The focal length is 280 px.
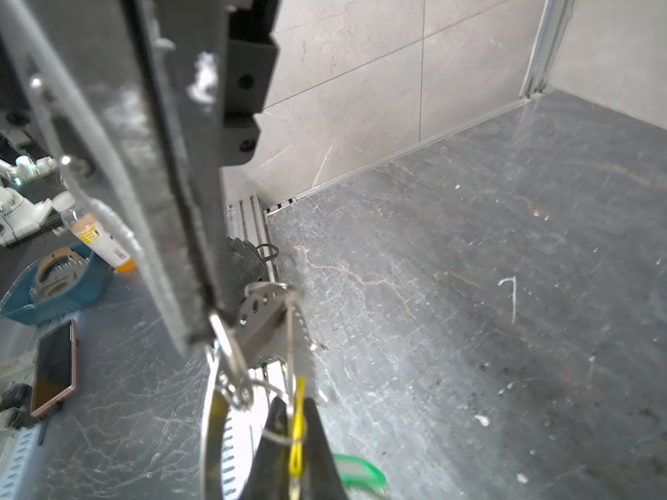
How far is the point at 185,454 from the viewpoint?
1.182ft

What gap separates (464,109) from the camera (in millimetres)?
754

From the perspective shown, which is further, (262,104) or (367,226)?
(367,226)

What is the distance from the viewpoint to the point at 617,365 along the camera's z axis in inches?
14.12

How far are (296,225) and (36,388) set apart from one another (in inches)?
21.86

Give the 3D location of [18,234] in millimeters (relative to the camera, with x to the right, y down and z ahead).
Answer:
(-1092, -51, 827)

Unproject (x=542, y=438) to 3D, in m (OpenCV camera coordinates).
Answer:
(0.214, 0.184, 0.328)

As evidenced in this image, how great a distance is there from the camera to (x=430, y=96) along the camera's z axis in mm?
698

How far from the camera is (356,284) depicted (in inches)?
19.00

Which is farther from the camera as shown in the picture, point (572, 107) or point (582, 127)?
point (572, 107)

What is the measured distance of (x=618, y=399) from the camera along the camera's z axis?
340mm

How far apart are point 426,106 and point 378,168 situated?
197 millimetres

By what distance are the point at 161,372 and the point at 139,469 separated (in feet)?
0.417

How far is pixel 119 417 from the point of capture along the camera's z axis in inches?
15.92

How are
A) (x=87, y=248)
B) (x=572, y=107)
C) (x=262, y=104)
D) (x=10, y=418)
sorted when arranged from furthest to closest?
(x=572, y=107) → (x=87, y=248) → (x=10, y=418) → (x=262, y=104)

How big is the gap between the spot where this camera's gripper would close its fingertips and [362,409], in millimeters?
311

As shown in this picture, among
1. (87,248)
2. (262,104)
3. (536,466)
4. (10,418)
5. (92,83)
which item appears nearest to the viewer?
(92,83)

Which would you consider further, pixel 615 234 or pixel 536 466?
pixel 615 234

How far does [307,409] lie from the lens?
82mm

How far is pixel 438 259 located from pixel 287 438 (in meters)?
0.449

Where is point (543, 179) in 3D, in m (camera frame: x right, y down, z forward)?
(0.360, -0.116, 0.546)

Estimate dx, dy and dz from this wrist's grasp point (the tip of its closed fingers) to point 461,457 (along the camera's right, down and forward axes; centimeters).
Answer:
(15.0, 16.0, 23.3)

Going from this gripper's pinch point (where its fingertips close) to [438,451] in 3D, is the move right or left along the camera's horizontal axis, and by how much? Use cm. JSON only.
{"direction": "right", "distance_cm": 12.8}

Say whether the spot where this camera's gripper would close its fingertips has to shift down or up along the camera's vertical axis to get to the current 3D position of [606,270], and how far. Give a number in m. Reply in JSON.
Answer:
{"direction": "up", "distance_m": 0.026}

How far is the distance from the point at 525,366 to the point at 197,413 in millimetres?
439

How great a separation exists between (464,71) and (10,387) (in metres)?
1.131

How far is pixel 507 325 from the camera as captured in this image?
40.4 cm
